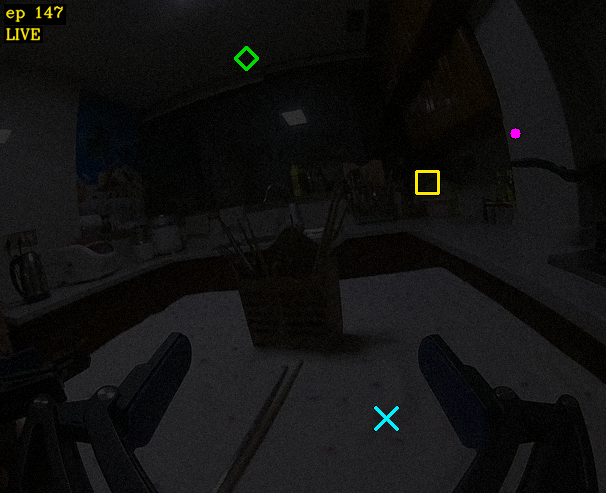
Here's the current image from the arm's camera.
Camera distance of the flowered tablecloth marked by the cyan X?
Somewhere near 21.9 cm.
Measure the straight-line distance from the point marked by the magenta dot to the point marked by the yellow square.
That's roughly 116.3 cm.
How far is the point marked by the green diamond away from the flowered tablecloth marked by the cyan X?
Somewhere around 239.8 cm.
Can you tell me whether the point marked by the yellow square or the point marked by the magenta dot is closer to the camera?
The point marked by the magenta dot, it seems.
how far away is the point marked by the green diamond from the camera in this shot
About 182.2 cm.
